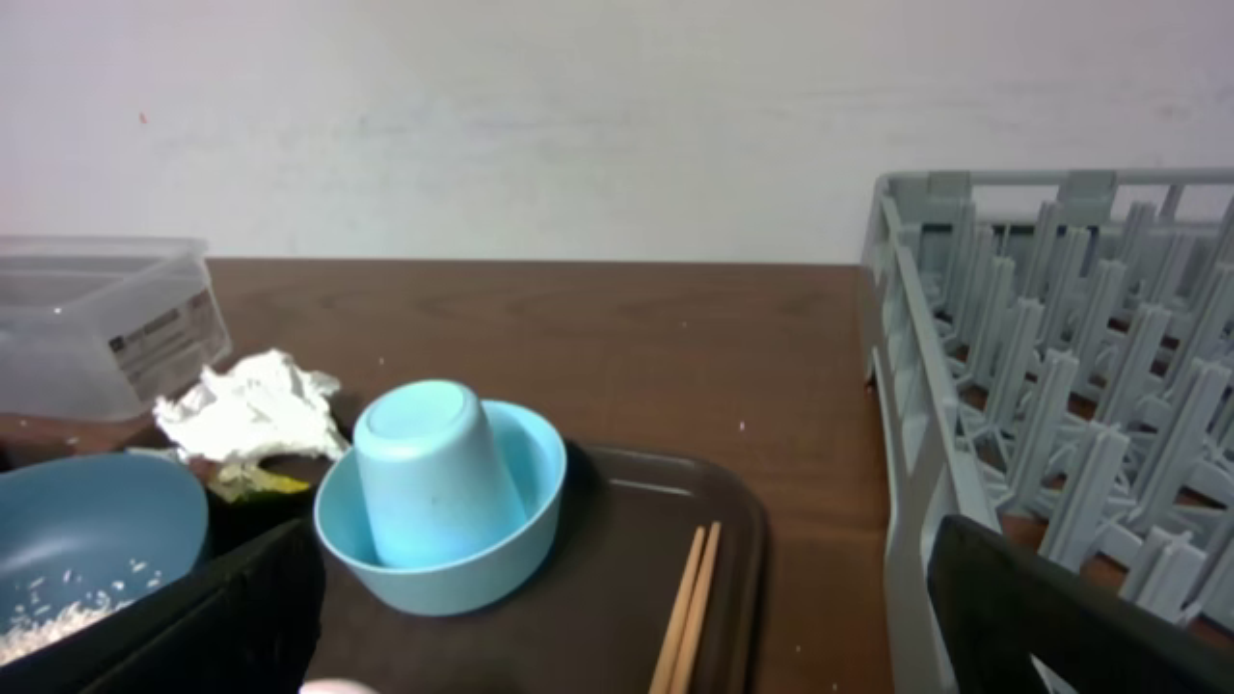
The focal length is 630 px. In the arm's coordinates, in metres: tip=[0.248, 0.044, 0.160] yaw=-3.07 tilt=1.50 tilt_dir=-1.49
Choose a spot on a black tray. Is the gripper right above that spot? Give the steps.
Black tray: at (567, 637)
Where the gripper would land: below the picture
Error right in the picture ≈ -0.039 m
Error up in the picture ≈ 0.113 m
Picture right, in the arm's axes = (cos(yaw), sin(yaw)) = (cos(-3.07), sin(-3.07)) = (-0.997, -0.072)
Picture up, in the arm's axes = (-sin(yaw), cos(yaw)) = (0.072, -0.997)
Move = error right · picture right + error up · picture up = -0.039 · (-0.997, -0.072) + 0.113 · (0.072, -0.997) = (0.047, -0.110) m
New position = tip + move = (0.248, 0.044) + (0.047, -0.110) = (0.295, -0.066) m
Distance to move = √(0.047² + (-0.110)²) = 0.120 m
Lined up (within 0.02 m)? 0.120 ≥ 0.02, so no
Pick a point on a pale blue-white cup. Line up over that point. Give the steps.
Pale blue-white cup: at (444, 502)
Where the gripper would land: below the picture
Error right in the picture ≈ -0.085 m
Error up in the picture ≈ 0.135 m
Picture right, in the arm's axes = (cos(yaw), sin(yaw)) = (cos(-3.07), sin(-3.07)) = (-0.997, -0.072)
Picture up, in the arm's axes = (-sin(yaw), cos(yaw)) = (0.072, -0.997)
Move = error right · picture right + error up · picture up = -0.085 · (-0.997, -0.072) + 0.135 · (0.072, -0.997) = (0.094, -0.128) m
New position = tip + move = (0.248, 0.044) + (0.094, -0.128) = (0.342, -0.084) m
Distance to move = √(0.094² + (-0.128)²) = 0.159 m
Lined up already (within 0.02 m)? 0.159 ≥ 0.02, so no
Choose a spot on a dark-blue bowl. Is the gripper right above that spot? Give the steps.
Dark-blue bowl: at (105, 519)
Where the gripper would land: below the picture
Error right in the picture ≈ -0.300 m
Error up in the picture ≈ 0.187 m
Picture right, in the arm's axes = (cos(yaw), sin(yaw)) = (cos(-3.07), sin(-3.07)) = (-0.997, -0.072)
Picture up, in the arm's axes = (-sin(yaw), cos(yaw)) = (0.072, -0.997)
Move = error right · picture right + error up · picture up = -0.300 · (-0.997, -0.072) + 0.187 · (0.072, -0.997) = (0.313, -0.165) m
New position = tip + move = (0.248, 0.044) + (0.313, -0.165) = (0.561, -0.121) m
Distance to move = √(0.313² + (-0.165)²) = 0.354 m
Lined up (within 0.02 m)? 0.354 ≥ 0.02, so no
